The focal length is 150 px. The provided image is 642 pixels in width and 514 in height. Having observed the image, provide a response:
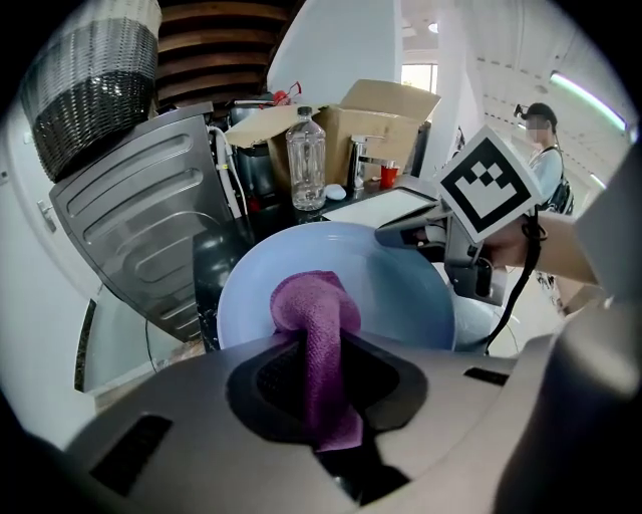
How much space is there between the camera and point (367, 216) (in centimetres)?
37.8

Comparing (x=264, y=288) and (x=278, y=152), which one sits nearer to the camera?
(x=264, y=288)

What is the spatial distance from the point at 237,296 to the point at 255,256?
0.192 feet

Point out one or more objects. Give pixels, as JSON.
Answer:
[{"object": "grey appliance", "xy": [139, 232]}, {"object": "cloth", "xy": [315, 315]}]

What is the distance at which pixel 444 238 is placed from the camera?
0.420 ft

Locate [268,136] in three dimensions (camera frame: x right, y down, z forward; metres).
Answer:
(-0.118, -0.267, 0.268)

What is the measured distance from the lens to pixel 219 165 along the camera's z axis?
1.107 feet

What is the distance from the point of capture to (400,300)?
7.12 inches

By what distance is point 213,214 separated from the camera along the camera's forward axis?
39.4cm

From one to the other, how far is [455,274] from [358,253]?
0.145 metres

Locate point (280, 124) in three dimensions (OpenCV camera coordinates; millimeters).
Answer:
(-101, -319, 287)

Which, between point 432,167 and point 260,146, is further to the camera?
point 432,167

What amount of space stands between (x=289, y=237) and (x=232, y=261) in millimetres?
108

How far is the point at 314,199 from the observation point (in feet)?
1.150

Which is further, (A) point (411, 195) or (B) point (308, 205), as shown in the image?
(A) point (411, 195)

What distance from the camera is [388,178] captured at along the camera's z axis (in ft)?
1.676

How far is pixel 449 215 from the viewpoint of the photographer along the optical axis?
0.350 feet

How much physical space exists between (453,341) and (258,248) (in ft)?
0.815
